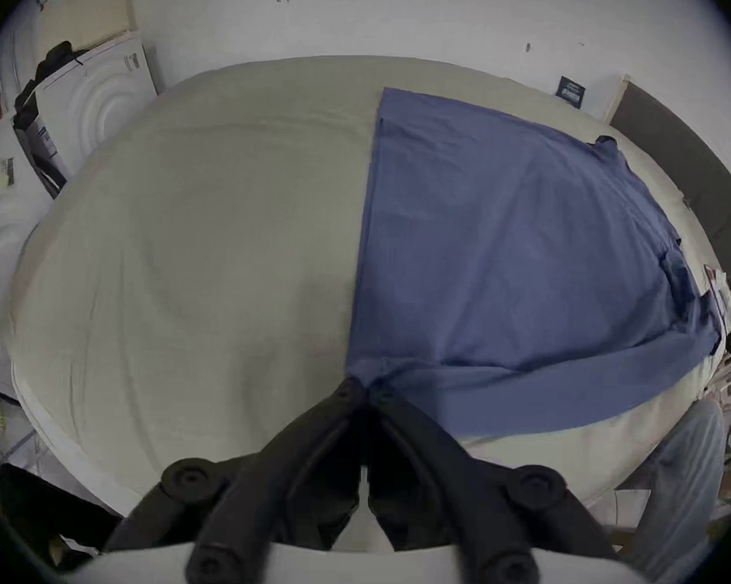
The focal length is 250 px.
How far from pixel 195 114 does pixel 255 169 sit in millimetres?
321

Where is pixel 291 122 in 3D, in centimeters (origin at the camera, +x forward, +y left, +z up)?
(27.1, 10.1, 22.7)

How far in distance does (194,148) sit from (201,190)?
0.390 feet

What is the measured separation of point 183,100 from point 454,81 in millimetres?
718

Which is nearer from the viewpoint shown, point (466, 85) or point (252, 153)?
point (252, 153)

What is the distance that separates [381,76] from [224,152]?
0.41 m

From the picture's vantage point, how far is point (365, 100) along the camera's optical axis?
12.40 inches

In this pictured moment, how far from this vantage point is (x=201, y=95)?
0.40 metres

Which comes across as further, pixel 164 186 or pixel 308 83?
pixel 308 83

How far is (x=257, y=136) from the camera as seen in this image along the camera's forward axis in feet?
0.83

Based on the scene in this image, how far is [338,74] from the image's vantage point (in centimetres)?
41.7

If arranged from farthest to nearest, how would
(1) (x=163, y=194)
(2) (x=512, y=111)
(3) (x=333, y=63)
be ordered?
(3) (x=333, y=63)
(2) (x=512, y=111)
(1) (x=163, y=194)

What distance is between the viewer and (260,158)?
23.0 cm

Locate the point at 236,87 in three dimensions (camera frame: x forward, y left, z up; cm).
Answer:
(39.5, 30.6, 47.5)

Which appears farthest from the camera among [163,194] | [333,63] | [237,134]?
[333,63]

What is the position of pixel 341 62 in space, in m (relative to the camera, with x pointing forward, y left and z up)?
(0.507, 0.071, 0.665)

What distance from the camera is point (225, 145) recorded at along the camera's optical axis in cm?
24.8

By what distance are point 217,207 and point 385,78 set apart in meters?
0.47

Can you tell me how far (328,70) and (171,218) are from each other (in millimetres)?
553

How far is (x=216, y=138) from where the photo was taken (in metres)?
0.26

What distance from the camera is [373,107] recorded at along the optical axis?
301mm

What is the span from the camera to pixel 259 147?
9.49 inches
